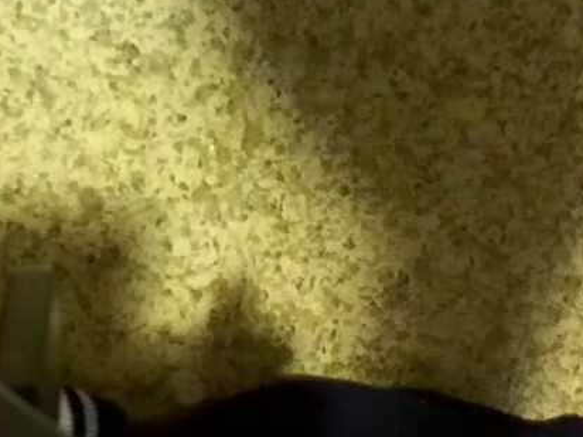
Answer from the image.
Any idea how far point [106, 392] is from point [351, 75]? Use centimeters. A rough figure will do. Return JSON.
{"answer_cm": 14}
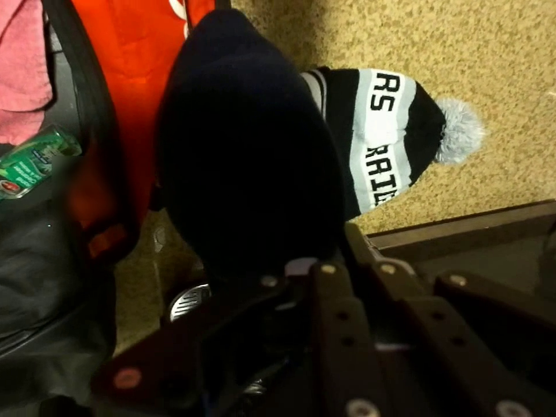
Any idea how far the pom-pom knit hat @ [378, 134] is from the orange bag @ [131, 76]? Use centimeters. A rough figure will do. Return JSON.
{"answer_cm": 29}
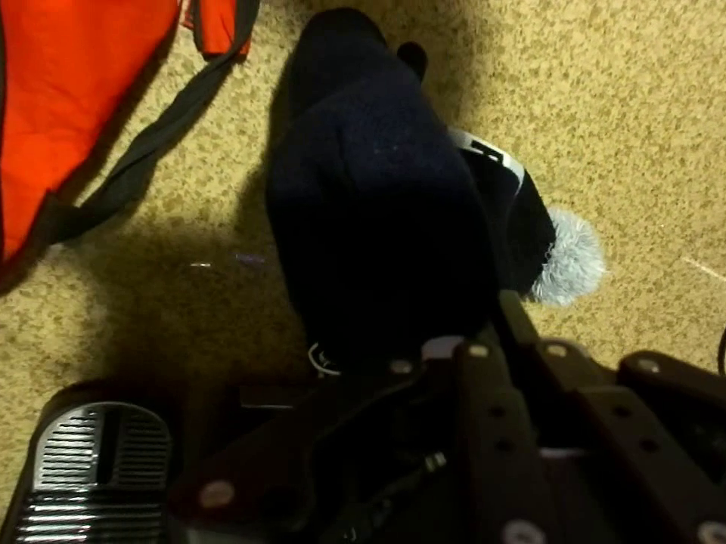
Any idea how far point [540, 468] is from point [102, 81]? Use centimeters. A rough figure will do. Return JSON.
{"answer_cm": 28}
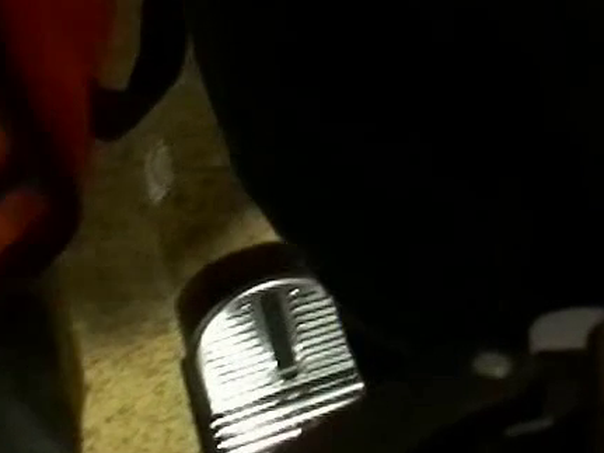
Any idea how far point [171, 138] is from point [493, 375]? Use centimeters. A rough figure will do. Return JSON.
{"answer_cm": 42}
